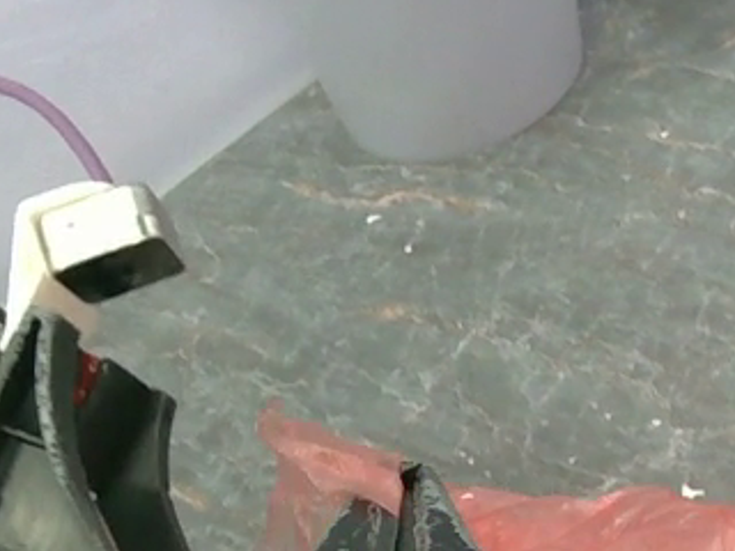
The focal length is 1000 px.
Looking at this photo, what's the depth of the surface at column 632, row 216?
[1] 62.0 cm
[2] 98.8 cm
1
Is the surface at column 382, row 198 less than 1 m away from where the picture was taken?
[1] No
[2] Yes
2
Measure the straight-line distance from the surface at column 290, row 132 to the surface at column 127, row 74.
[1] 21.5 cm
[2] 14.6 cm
2
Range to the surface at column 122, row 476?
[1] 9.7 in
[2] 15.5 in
2
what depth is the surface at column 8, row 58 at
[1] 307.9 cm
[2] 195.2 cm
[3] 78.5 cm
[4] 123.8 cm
3
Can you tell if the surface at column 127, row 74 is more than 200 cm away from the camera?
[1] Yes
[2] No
2
